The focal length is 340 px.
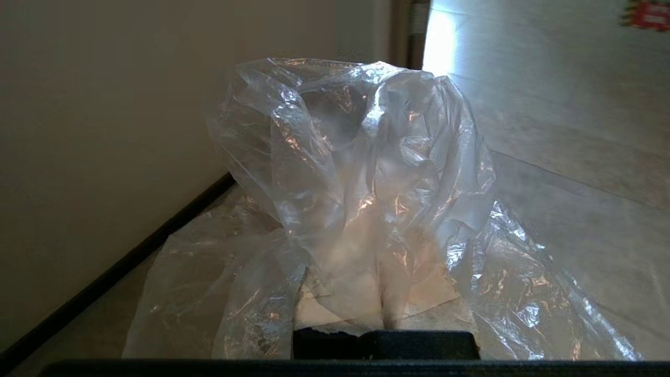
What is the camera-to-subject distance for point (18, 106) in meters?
0.58

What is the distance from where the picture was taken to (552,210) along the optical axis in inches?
36.26

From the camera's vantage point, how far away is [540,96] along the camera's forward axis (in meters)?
1.28

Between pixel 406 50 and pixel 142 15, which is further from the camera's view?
pixel 406 50

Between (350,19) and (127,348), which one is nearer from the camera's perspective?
(127,348)

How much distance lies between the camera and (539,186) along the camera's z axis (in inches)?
38.66

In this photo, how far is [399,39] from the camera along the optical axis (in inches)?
46.82

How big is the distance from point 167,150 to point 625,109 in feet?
4.96

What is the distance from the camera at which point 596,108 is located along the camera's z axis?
3.974ft

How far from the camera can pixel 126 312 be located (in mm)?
806

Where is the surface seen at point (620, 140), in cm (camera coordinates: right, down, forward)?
(92.2, -16.4, 109.1)

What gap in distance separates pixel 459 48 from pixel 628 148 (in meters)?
0.82

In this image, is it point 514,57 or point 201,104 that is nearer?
point 201,104

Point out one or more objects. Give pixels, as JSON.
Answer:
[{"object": "trash bag", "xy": [366, 173]}]

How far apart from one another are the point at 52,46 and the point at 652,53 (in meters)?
2.08

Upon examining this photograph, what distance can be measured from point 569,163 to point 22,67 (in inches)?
52.44

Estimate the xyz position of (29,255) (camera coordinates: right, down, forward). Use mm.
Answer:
(-622, 131, 683)

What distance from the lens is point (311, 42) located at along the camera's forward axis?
1123 mm
